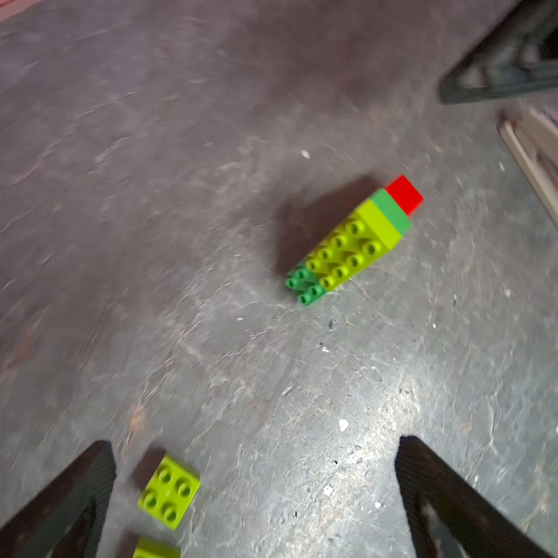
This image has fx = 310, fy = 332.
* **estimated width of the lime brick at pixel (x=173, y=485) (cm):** 3.2
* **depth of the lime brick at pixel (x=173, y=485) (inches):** 8.7
